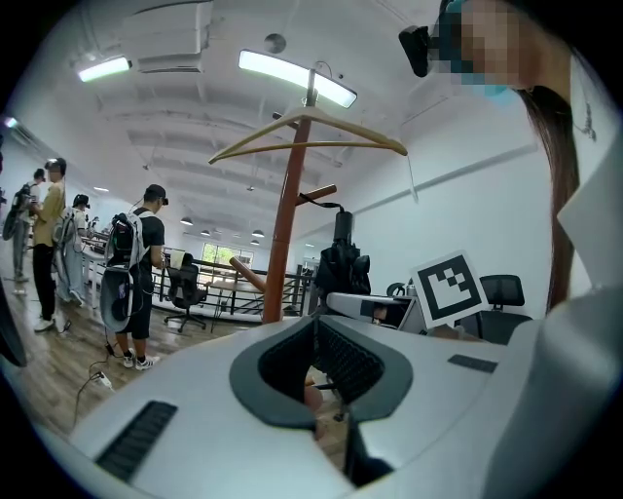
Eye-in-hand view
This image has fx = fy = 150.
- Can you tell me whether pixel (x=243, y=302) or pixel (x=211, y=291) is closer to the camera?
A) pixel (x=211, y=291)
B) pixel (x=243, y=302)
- A)
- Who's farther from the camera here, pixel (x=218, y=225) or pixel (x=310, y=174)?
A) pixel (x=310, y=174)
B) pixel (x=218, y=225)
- B)
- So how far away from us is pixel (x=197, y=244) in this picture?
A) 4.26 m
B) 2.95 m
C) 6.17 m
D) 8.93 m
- A)
